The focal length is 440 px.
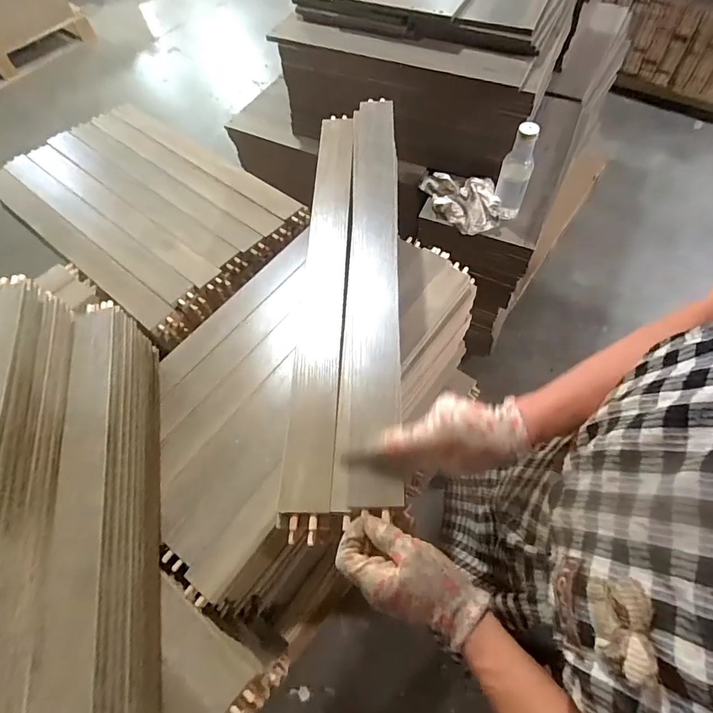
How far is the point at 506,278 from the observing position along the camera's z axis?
103.3cm

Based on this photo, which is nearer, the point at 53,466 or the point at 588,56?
the point at 53,466

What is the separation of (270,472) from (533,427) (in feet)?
1.318

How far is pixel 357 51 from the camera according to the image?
92.5 centimetres

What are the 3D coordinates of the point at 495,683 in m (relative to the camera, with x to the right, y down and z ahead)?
(0.104, 0.244, 0.332)

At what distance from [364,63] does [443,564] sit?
3.168 feet

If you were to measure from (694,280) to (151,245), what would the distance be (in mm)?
1686

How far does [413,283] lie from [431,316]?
0.271ft

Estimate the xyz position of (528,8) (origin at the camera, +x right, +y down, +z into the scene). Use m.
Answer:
(0.468, -0.950, 1.185)

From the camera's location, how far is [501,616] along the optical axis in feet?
1.438

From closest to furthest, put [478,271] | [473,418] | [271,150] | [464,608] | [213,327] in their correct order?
[464,608] → [473,418] → [213,327] → [478,271] → [271,150]

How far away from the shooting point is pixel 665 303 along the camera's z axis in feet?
4.953

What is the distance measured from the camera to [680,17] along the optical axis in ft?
5.262

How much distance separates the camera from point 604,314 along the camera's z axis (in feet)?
5.114

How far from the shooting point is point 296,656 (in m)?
1.063

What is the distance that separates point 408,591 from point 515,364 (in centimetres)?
112.9

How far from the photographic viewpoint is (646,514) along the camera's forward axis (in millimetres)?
231

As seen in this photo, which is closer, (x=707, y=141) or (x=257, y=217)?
(x=257, y=217)

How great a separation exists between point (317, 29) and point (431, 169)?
15.18 inches

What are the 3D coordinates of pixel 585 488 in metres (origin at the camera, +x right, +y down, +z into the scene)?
(0.147, 0.085, 0.282)

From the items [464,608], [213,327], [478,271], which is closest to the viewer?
[464,608]

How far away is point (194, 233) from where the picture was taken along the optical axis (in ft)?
2.940

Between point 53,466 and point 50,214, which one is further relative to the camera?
point 50,214
